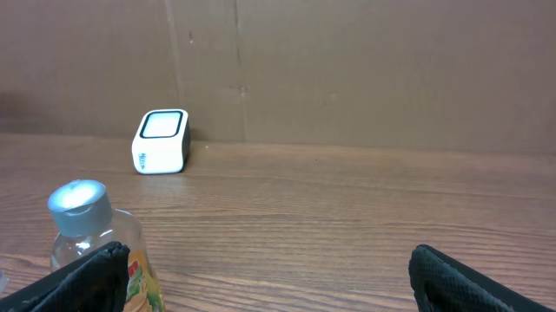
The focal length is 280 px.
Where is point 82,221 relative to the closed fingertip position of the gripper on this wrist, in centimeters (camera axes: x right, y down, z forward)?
(-12.0, 0.7, 8.0)

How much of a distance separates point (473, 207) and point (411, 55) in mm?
292

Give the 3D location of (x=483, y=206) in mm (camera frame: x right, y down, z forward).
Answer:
(311, 78, 418)

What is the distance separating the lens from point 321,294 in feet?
0.950

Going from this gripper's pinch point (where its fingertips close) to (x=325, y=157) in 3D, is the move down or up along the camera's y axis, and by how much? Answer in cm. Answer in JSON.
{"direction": "up", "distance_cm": 3.0}

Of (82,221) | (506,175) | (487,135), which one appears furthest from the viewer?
(487,135)

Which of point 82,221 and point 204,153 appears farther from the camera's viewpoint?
point 204,153

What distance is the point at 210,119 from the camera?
64.7 cm

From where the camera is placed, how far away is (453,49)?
0.516m

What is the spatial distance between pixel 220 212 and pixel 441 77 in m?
0.481

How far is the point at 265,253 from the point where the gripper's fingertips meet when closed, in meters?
0.261

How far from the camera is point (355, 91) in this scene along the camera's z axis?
0.573 metres

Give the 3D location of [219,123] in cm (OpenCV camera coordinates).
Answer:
(-12.9, -7.2, 64.8)

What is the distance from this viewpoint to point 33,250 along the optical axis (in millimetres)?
351

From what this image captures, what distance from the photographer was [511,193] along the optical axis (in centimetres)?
44.7

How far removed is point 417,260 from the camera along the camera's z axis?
0.091m

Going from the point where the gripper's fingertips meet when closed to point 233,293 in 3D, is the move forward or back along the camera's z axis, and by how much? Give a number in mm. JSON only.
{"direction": "forward", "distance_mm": 198}

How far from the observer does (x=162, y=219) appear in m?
0.404

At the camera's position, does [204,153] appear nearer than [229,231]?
No

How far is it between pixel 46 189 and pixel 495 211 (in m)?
0.723

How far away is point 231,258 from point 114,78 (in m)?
0.534

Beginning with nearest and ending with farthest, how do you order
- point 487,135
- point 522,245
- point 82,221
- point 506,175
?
point 82,221 < point 522,245 < point 506,175 < point 487,135

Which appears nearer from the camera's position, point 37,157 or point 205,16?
point 205,16

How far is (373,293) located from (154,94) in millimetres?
590

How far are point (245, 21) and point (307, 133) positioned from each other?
0.263 metres

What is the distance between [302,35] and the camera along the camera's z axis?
0.545 metres

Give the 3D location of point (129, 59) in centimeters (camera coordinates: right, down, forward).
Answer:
(-32.3, -21.1, 61.7)
